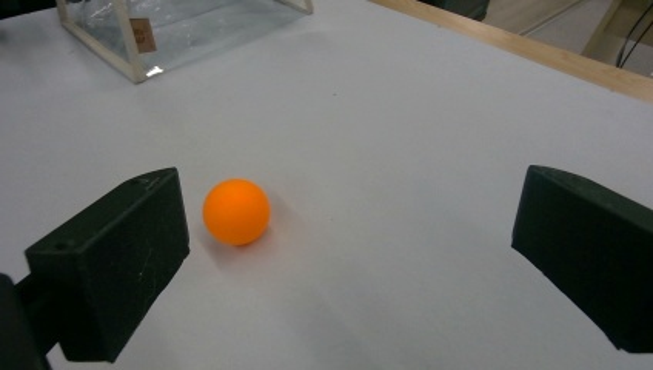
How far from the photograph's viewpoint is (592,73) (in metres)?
0.371

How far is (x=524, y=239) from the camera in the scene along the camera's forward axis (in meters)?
0.085

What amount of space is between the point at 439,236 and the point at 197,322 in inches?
6.05

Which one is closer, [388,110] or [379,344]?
[379,344]

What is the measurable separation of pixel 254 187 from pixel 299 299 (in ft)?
0.235

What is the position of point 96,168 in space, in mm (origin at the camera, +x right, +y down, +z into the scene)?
(-178, -13, 258)

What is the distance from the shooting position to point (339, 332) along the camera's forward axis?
17.9 centimetres

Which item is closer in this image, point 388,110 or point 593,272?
point 593,272

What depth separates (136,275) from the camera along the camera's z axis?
0.068 metres

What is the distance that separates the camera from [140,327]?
0.586 ft

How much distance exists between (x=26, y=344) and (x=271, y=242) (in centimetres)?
16.9

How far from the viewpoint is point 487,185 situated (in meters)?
0.245

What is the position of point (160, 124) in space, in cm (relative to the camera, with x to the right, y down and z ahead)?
(-14.5, -5.4, 29.3)

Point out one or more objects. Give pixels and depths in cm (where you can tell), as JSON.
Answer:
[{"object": "bag", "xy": [156, 31]}, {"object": "ball", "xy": [234, 210], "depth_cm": 19.3}]

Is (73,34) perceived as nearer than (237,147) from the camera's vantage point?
No

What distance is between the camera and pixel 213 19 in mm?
435

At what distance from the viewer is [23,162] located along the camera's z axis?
10.35 inches

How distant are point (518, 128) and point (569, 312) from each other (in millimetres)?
161
